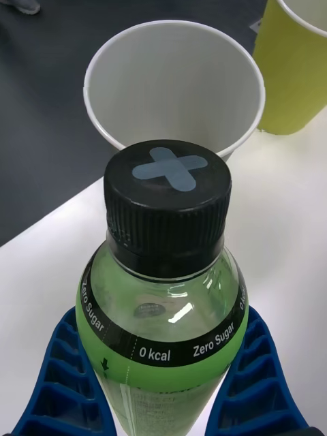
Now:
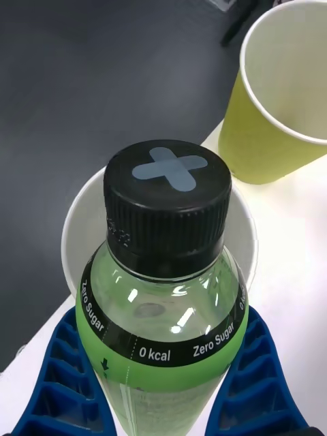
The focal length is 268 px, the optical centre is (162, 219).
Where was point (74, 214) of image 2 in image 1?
[102, 54]
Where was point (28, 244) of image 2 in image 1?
[43, 209]
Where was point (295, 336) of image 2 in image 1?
[292, 277]
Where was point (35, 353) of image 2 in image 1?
[30, 239]
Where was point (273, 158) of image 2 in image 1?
[290, 78]
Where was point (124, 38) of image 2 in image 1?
hidden
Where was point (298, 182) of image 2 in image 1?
[313, 139]
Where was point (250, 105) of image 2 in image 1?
[275, 10]
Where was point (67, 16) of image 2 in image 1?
[123, 23]
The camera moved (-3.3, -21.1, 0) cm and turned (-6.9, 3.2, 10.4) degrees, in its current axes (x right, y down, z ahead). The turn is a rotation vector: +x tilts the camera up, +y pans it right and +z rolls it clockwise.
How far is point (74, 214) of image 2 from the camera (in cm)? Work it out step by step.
In image 1: (102, 54)
Lens distortion: small
With the camera's turn undone = (102, 54) rotated by (6.9, -3.2, -10.4) degrees = (45, 19)
Disparity in y = 19 - 214 = -195 px
Pixels from centre = 19 - 219 = -200 px
Depth = (focal length * move down - pixels from centre * move ahead) / disparity = (268 * (-21.1) - (-200) * 0) / (-195) = (-5654.8 - 0) / (-195) = -5654.8 / (-195) = 29.0 cm
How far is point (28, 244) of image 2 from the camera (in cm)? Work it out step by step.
In image 1: (43, 209)
Lens distortion: small
With the camera's turn undone = (43, 209) rotated by (6.9, -3.2, -10.4) degrees = (21, 200)
Disparity in y = 200 - 244 = -44 px
Pixels from centre = 200 - 219 = -19 px
Depth = (focal length * move down - pixels from centre * move ahead) / disparity = (268 * (-21.1) - (-19) * 0) / (-44) = (-5654.8 - 0) / (-44) = -5654.8 / (-44) = 128.5 cm
